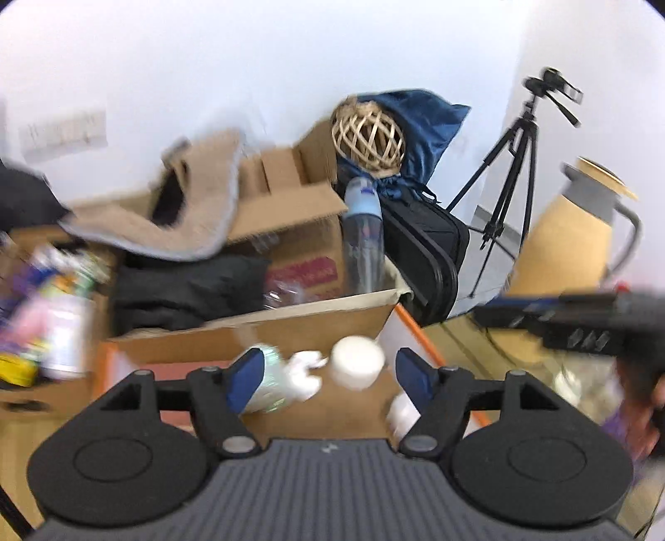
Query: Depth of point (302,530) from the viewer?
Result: 3.6 cm
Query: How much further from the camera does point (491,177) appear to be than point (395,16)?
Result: 55.5 cm
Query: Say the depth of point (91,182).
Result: 57.6 cm
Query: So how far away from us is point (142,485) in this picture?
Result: 3.9 cm
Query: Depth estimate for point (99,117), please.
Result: 49.8 cm
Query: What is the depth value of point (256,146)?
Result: 66.6 cm
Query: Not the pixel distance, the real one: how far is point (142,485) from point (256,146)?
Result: 72.8 cm
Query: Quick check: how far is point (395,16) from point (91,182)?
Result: 92.8 cm
